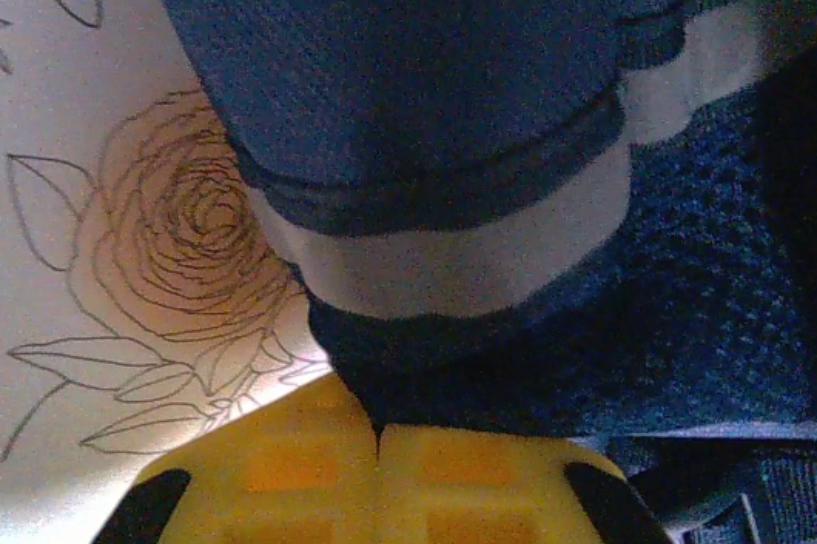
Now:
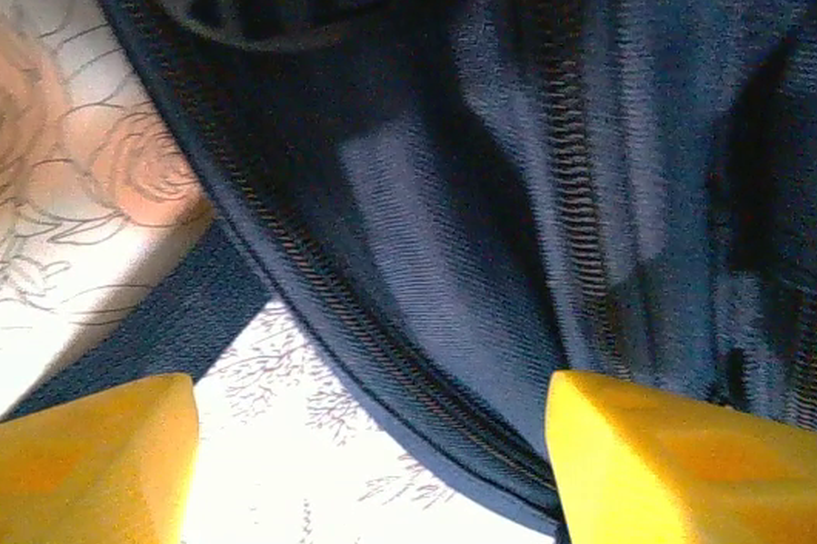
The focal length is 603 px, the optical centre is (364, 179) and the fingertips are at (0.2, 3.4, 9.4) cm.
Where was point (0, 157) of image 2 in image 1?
[267, 282]
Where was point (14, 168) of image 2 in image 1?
[274, 296]
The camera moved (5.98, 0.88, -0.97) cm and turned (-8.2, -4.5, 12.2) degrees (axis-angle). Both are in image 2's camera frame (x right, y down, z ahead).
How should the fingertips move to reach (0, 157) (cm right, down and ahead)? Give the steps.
Same point in image 1: (267, 282)
Lens distortion: small
Without the rotation = (267, 282) rotated by (8.2, 4.5, -12.2) degrees = (330, 208)
Disparity in x = 330 − 0 = 330 px
Pixels from centre = 330 − 364 = -34 px
Depth = (focal length × move right − pixels from centre × move ahead) ÷ disparity = (603 × 5.98 − (-34) × (-0.97)) ÷ 330 = (3605.94 − 32.98) ÷ 330 = 3572.96 ÷ 330 = 10.8 cm
Right of the camera = (x − centre x) × depth ÷ focal length = (0 − 364) × 10.8 ÷ 603 = -6.5 cm
Down from the camera = (y − centre y) × depth ÷ focal length = (157 − 179) × 10.8 ÷ 603 = -0.4 cm
From the fingertips = (right, down, depth) − fingertips = (-6.5, -0.4, 10.8) − (0.2, 3.4, 9.4) = (-6.7, -3.8, 1.4) cm
Between the fingers? no
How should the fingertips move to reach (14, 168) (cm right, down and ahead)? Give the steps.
Same point in image 1: (274, 296)
Lens distortion: small
Without the rotation = (274, 296) rotated by (8.2, 4.5, -12.2) degrees = (340, 219)
Disparity in x = 340 − 14 = 326 px
Pixels from centre = 340 − 364 = -24 px
Depth = (focal length × move right − pixels from centre × move ahead) ÷ disparity = (603 × 5.98 − (-24) × (-0.97)) ÷ 326 = (3605.94 − 23.28) ÷ 326 = 3582.66 ÷ 326 = 11.0 cm
Right of the camera = (x − centre x) × depth ÷ focal length = (14 − 364) × 11.0 ÷ 603 = -6.4 cm
Down from the camera = (y − centre y) × depth ÷ focal length = (168 − 179) × 11.0 ÷ 603 = -0.2 cm
From the fingertips = (right, down, depth) − fingertips = (-6.4, -0.2, 11.0) − (0.2, 3.4, 9.4) = (-6.6, -3.6, 1.6) cm
Between the fingers? no
